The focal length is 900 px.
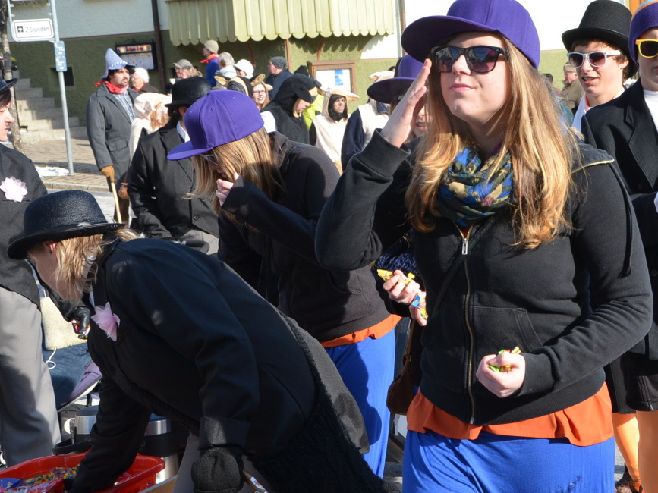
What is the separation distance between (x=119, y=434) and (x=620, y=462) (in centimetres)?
278

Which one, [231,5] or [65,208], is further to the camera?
[231,5]

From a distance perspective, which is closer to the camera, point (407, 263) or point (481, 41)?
point (481, 41)

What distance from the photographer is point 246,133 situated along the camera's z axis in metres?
3.39

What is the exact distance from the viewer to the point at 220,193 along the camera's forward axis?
10.9ft

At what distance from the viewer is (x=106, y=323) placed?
2.53m

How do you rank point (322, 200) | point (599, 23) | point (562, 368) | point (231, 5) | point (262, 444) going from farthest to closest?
point (231, 5), point (599, 23), point (322, 200), point (262, 444), point (562, 368)

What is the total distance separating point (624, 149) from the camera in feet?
11.0

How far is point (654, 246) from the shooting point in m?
3.28

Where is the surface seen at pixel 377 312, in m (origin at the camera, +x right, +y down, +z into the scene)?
(0.19, 0.26, 3.53)

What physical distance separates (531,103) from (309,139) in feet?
28.8

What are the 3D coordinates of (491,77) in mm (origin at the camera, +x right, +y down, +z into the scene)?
(386, -402, 2139)

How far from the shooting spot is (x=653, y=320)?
3.32 metres

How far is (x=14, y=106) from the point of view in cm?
1791

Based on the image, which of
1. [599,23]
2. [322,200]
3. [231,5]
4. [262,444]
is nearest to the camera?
[262,444]

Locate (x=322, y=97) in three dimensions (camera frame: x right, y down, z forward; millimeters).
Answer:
(-96, -2120, 12821)

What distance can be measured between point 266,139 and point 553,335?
167cm

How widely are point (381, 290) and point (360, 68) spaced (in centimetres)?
1751

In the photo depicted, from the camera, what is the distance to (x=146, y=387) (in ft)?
8.58

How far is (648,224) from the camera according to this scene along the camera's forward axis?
3.19 meters

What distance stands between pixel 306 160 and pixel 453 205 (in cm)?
136

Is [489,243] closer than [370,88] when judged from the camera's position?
Yes

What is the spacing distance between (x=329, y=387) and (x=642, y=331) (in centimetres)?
100
